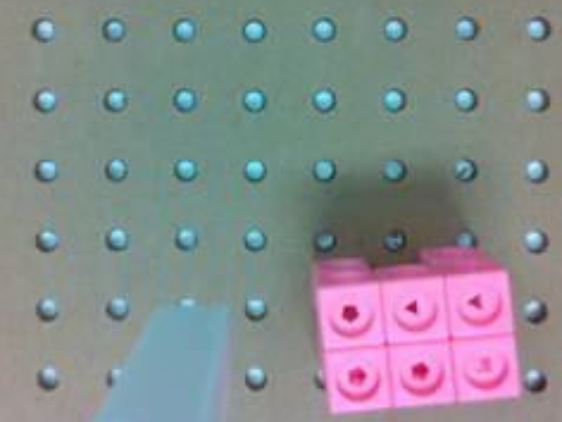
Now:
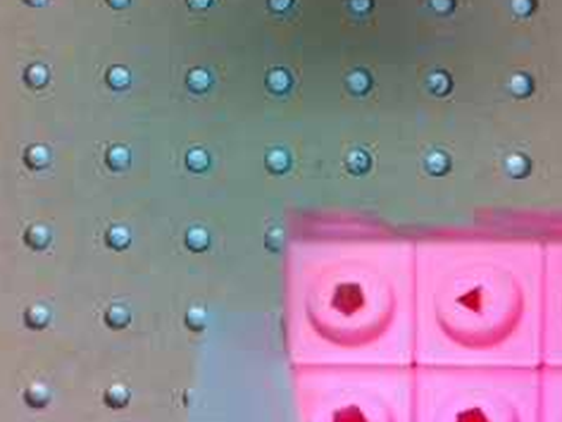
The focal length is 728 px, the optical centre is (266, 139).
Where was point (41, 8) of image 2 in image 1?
[120, 112]
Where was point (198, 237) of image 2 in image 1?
[256, 306]
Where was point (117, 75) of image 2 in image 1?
[184, 167]
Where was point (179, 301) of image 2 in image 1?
[241, 364]
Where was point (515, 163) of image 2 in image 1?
[533, 239]
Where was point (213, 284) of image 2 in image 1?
[270, 349]
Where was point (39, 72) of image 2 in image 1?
[118, 167]
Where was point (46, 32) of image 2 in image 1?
[124, 133]
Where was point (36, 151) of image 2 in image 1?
[116, 234]
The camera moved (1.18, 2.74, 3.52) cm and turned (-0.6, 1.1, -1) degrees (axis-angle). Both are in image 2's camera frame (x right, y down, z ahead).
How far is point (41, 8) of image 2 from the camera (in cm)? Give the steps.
Match in image 1: (120, 112)
Lens distortion: small
With the camera's turn undone = (120, 112) rotated by (0.6, -1.1, 1) degrees = (106, 102)
Parallax in y = 102 - 8 = 94 px
Pixels from centre = 102 - 139 = -37 px
Depth = (focal length * move down - pixels from centre * move ahead) / parallax = (728 * 2.74 - (-37) * 3.52) / 94 = (1994.72 - (-130.24)) / 94 = 2124.96 / 94 = 22.6 cm
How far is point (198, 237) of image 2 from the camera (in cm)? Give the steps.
Match in image 1: (256, 306)
Lens distortion: small
With the camera's turn undone = (256, 306) rotated by (0.6, -1.1, 1) degrees = (239, 298)
Parallax in y = 298 - 237 = 61 px
Pixels from centre = 298 - 139 = 159 px
Depth = (focal length * move down - pixels from centre * move ahead) / parallax = (728 * 2.74 - 159 * 3.52) / 61 = (1994.72 - 559.68) / 61 = 1435.04 / 61 = 23.5 cm
